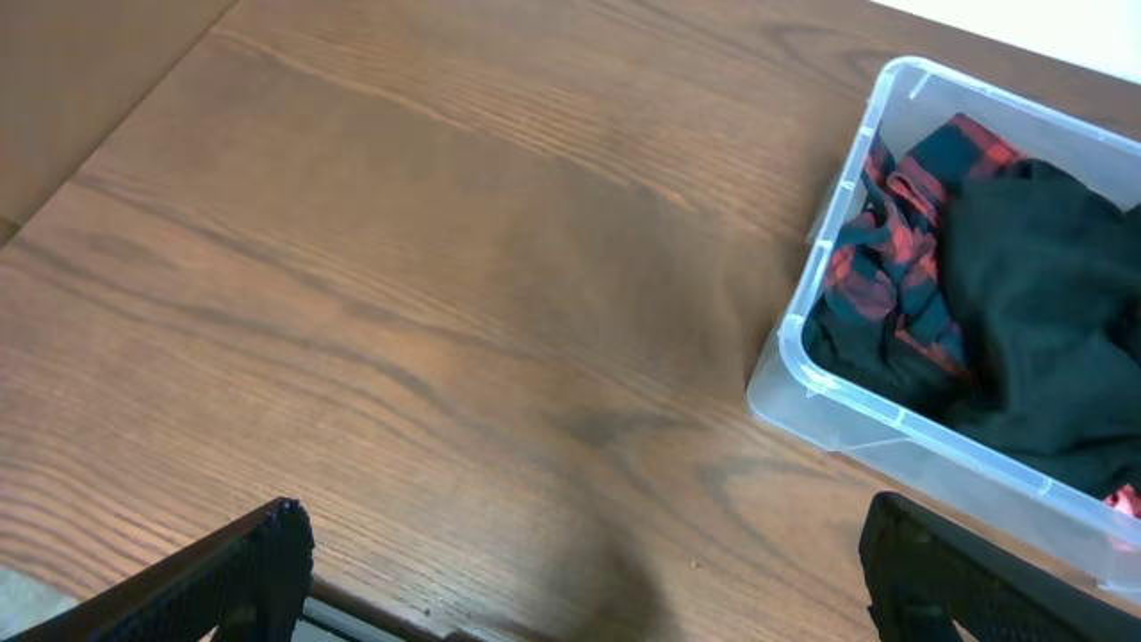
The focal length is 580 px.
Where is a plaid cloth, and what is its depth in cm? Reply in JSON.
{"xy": [881, 275], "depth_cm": 38.5}
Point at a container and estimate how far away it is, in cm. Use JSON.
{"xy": [1099, 159], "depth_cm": 41.2}
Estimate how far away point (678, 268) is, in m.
0.489
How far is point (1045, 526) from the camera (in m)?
0.361
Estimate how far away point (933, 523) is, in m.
0.078
